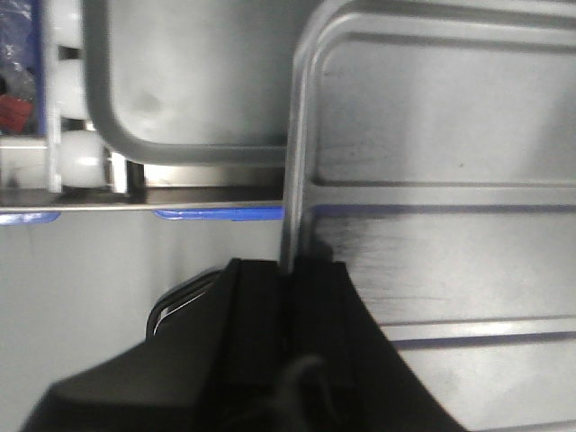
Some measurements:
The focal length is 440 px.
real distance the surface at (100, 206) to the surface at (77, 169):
2.3 centimetres
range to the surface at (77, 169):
24.5 centimetres
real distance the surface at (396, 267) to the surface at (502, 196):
4.1 centimetres
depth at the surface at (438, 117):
13.1 centimetres
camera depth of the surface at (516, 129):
13.7 centimetres
